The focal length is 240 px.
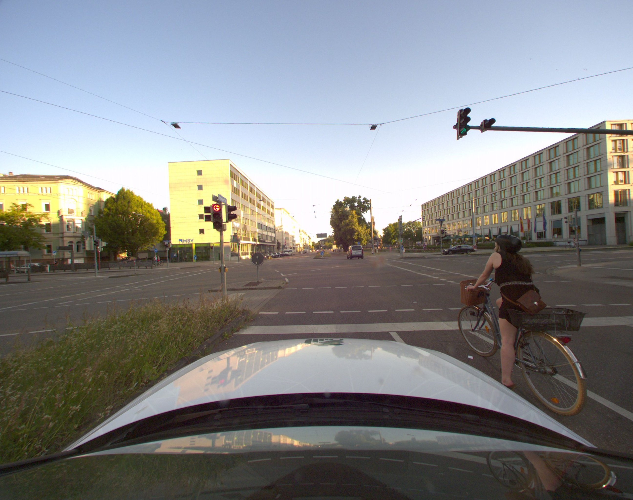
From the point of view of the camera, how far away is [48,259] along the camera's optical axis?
143 feet

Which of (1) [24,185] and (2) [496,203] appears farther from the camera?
(2) [496,203]

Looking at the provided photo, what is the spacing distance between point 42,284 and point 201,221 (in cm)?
3798

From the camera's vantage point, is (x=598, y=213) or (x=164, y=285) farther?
(x=598, y=213)

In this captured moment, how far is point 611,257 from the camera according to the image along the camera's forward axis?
17930mm

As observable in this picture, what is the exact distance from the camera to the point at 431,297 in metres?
7.51

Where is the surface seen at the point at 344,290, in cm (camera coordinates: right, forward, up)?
(92, 912, -159)

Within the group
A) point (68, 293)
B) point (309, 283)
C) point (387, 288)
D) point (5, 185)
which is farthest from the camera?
point (5, 185)

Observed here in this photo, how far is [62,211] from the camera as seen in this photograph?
4399 cm

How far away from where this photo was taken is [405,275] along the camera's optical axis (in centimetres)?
1312

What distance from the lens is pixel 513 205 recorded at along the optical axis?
66208 millimetres

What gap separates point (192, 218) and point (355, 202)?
136ft

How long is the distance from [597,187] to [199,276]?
69618mm

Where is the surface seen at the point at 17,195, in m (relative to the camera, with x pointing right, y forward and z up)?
(-54.78, 42.77, 9.53)

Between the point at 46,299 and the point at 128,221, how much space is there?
4165cm

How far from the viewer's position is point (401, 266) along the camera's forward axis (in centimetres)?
1810

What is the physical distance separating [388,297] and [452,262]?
15334mm

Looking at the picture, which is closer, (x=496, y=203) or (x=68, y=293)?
(x=68, y=293)

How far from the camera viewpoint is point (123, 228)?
144 feet

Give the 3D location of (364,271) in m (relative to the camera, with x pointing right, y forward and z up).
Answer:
(2.94, 16.08, -1.51)

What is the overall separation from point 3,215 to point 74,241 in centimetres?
882

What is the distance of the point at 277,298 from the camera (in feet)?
25.8

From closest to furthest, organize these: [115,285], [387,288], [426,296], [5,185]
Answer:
[426,296], [387,288], [115,285], [5,185]
